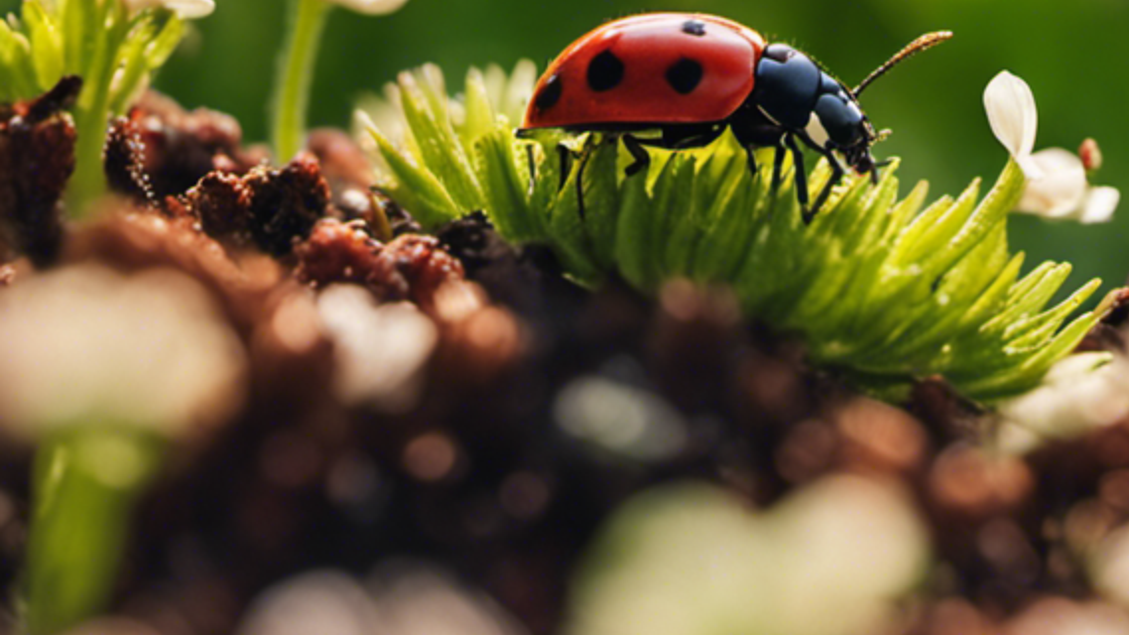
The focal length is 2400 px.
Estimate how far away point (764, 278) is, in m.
0.053
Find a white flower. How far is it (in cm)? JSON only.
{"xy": [735, 592], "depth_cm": 3.7}
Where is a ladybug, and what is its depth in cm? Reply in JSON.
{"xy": [707, 96], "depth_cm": 6.0}
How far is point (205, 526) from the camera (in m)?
0.043
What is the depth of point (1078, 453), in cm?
4.9
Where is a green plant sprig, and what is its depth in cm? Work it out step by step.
Pixel: (754, 243)
Edges: (368, 129), (1082, 332)
Size in the image = sqrt((1082 - 368)^2 + (332 - 129)^2) = 742 px
Real size: about 1.7 cm
Depth = focal length * real size / size in the image = 2400 * 1.7 / 742 = 5.5 cm
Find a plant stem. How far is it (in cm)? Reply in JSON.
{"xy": [80, 524], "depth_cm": 4.1}
